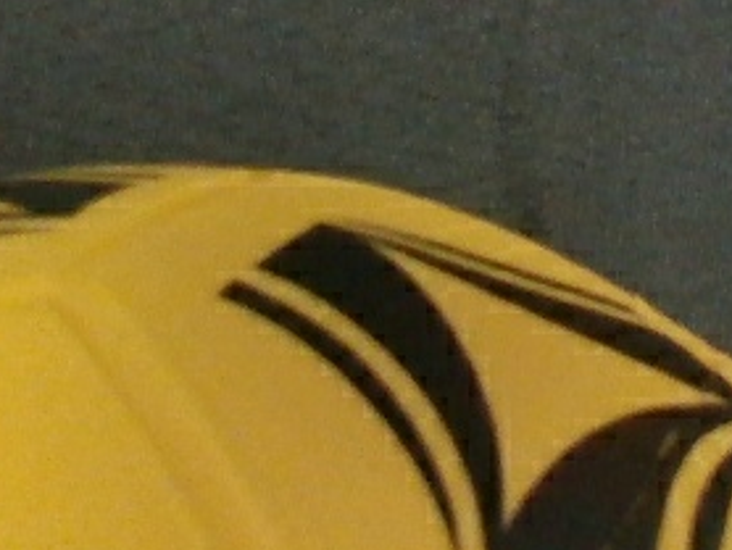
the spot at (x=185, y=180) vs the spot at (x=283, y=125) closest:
spot at (x=185, y=180)
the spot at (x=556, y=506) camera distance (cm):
11.5
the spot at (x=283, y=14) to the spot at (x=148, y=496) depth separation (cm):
11.2
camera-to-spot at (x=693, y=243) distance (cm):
22.3
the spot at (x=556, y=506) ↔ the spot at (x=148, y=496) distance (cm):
2.9
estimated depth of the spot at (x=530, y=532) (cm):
11.3
